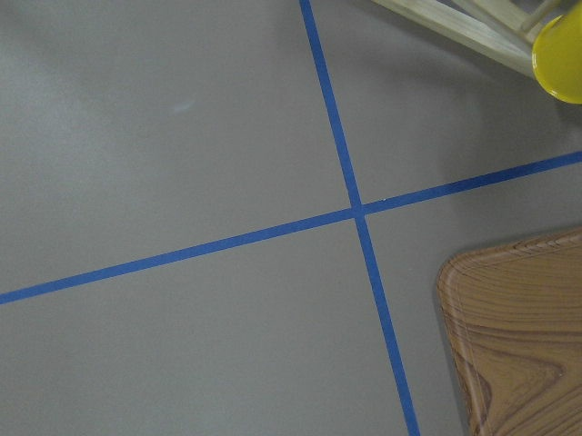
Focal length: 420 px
The depth at pixel [15, 399] is 42.1 centimetres.
Pixel [70, 383] is at a depth of 41.7 centimetres.
Pixel [7, 226] and pixel [81, 174] sit about 9.4 centimetres from each other.
Along the camera's viewing axis, pixel [7, 226] is 42.9 centimetres out.
